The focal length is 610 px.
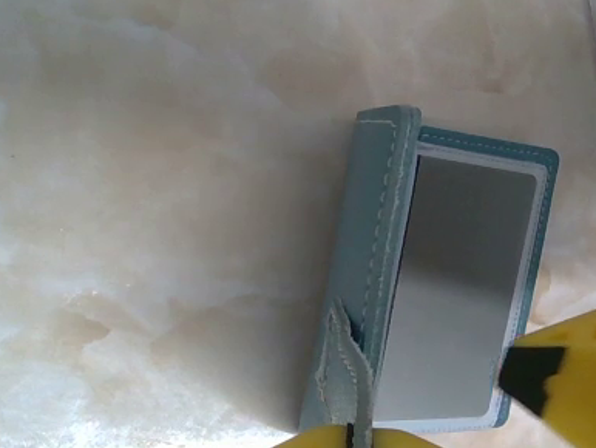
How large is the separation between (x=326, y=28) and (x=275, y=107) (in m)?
0.027

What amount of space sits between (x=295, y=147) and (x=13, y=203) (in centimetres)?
7.3

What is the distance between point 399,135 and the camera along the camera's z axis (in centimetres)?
15.2

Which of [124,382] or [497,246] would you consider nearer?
[124,382]

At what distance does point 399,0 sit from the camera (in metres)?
0.179

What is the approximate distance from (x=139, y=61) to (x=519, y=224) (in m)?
0.131

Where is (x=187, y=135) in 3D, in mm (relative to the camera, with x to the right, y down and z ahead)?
(-28, -23, 161)

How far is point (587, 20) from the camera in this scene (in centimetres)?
21.1

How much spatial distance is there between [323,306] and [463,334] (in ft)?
0.171

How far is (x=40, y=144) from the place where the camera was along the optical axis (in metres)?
0.147

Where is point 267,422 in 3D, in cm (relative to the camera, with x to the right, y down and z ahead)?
(-0.9, 6.1, 18.6)

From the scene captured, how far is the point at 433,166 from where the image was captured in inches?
7.29

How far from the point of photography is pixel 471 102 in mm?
196

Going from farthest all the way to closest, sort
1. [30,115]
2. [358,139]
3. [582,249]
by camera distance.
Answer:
[582,249]
[358,139]
[30,115]

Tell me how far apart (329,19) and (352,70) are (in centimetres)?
1.6

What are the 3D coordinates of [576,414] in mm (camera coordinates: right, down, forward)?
(73, 50, 151)

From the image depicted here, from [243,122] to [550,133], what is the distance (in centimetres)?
11.6

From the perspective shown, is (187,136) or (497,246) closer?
(187,136)

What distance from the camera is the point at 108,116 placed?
0.499 ft

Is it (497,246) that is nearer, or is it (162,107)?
(162,107)

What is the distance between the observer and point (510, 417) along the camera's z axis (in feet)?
0.759

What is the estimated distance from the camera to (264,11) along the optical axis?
0.163 metres

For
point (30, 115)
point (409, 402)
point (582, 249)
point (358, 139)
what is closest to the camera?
point (30, 115)
